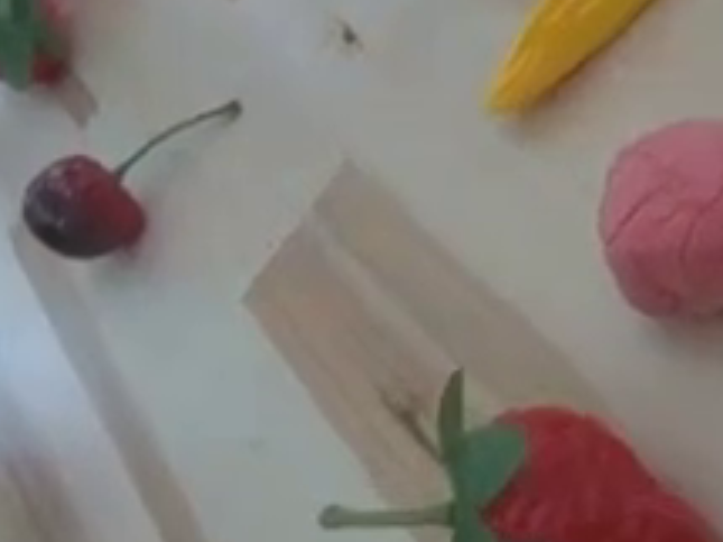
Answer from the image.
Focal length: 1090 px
<question>How far is the spot at <559, 311> from where the picture was taken? Report lengths in cm. Number only.</question>
<answer>17.8</answer>
<question>How much distance separates the camera from the spot at <714, 308>? Report lengths in cm. Number only.</question>
<answer>14.9</answer>
<question>Depth estimate for the spot at <173, 405>, please. Report lengths in cm. Number only.</question>
<answer>24.4</answer>
<question>Please report the distance between the lens and the spot at <496, 442>. Report lengths in cm. Number only.</question>
<answer>13.6</answer>
<question>The spot at <149, 442> nearer to the lens than the spot at <85, 1>?</question>
<answer>yes</answer>
<question>How far back from the lens is the spot at <82, 419>? Report lengths in cm. Number only.</question>
<answer>26.5</answer>
